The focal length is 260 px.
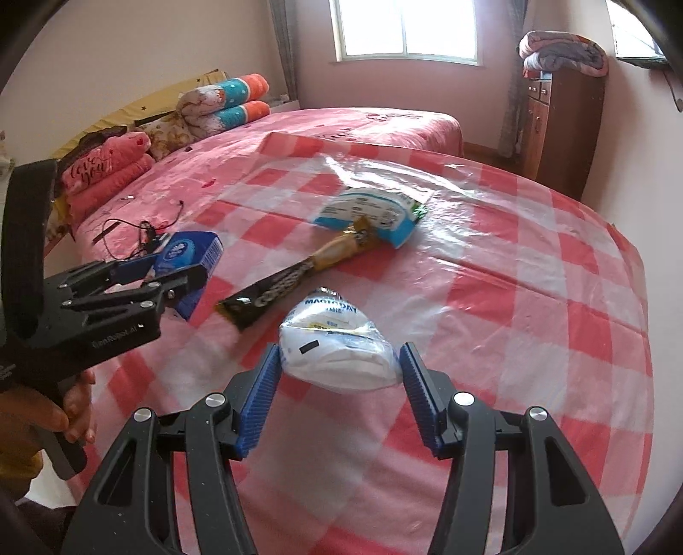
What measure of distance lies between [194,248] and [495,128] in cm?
251.8

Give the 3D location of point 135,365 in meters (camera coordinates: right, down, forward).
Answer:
(-0.190, 0.075, 0.175)

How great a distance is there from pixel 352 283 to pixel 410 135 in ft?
2.78

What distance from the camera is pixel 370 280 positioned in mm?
215

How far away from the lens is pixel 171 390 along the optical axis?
0.16m

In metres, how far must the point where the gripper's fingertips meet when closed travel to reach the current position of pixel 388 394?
0.05

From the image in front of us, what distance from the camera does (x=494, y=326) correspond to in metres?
0.17

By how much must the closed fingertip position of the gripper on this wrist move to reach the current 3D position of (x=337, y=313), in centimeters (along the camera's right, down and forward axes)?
(-0.4, -2.1, 0.2)

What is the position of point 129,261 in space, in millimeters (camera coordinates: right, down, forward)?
(-173, -17, 160)

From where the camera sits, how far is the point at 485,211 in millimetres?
266

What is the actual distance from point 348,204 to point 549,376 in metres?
0.23

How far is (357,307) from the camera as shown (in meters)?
0.20

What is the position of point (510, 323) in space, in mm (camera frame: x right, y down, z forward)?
(126, 31, 170)

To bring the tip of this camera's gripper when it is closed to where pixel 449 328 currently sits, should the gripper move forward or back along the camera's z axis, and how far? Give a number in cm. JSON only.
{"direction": "forward", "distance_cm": 4.6}

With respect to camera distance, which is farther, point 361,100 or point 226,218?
point 361,100

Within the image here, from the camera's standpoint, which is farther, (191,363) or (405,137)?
(405,137)

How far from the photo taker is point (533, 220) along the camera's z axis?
0.25 meters

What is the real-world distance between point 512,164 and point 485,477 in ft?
8.07

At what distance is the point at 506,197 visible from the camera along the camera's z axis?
0.28m

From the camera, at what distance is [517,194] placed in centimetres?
28.5

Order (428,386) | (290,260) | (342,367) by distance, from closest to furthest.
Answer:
(428,386) < (342,367) < (290,260)

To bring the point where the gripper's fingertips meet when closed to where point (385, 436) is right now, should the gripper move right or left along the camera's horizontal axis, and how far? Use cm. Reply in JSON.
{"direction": "right", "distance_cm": 2.3}

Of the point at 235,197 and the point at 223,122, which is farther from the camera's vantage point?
the point at 223,122

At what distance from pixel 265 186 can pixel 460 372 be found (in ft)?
1.16

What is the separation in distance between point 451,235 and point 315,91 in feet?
9.60

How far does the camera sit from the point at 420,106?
196.8 centimetres

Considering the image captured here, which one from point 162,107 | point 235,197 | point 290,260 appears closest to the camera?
point 290,260
